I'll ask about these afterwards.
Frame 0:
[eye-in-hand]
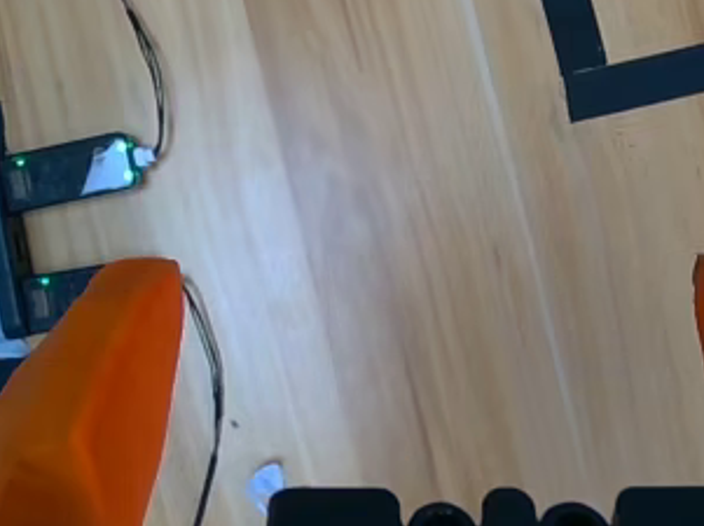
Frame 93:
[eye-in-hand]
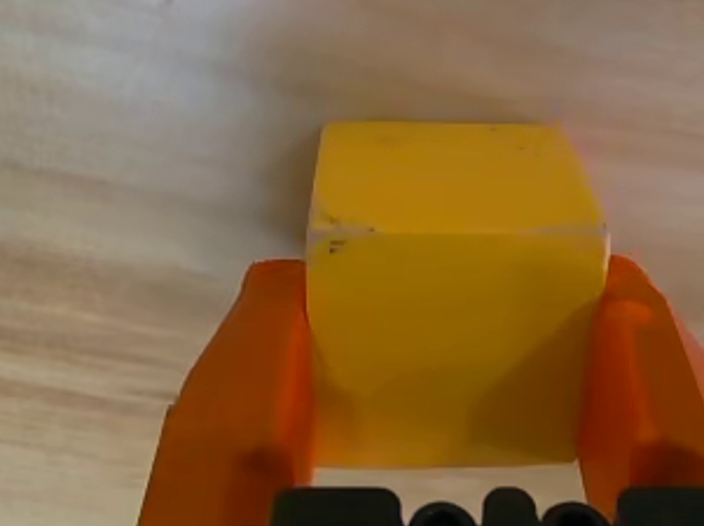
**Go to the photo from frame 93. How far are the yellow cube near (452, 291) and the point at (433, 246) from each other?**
0.7 cm

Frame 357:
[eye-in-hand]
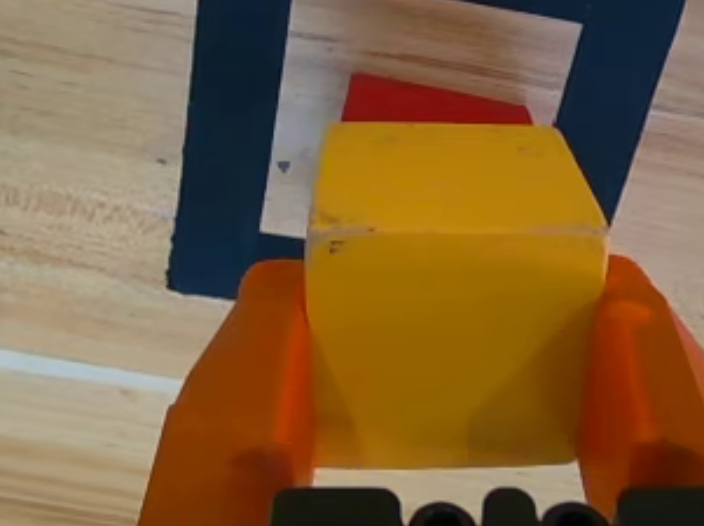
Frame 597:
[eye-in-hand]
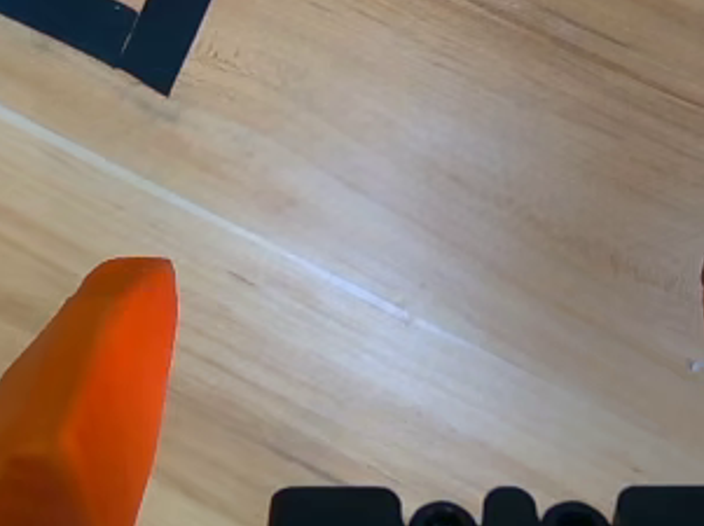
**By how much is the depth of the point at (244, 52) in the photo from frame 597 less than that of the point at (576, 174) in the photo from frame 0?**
8.2 cm

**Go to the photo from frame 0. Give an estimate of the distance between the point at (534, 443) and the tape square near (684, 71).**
16.6 cm

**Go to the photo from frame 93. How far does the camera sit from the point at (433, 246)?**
11.9 cm

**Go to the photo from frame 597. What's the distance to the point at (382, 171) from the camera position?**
28.8 cm

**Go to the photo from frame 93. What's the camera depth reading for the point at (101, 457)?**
18.7 cm

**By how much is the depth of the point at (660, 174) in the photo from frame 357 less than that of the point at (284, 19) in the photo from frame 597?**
8.0 cm

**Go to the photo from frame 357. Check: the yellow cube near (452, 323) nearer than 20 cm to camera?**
yes

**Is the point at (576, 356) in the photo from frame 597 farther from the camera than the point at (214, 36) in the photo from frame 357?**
yes

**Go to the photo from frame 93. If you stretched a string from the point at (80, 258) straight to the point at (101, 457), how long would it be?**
4.6 cm

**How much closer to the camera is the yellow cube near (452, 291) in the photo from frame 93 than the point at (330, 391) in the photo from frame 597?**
17.9 cm

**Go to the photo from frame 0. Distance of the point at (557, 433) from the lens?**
37.8 cm

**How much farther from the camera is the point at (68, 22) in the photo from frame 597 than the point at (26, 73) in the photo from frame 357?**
9.4 cm

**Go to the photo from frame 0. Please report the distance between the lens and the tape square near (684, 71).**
36.9 cm

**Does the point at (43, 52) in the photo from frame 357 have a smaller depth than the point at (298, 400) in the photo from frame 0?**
yes

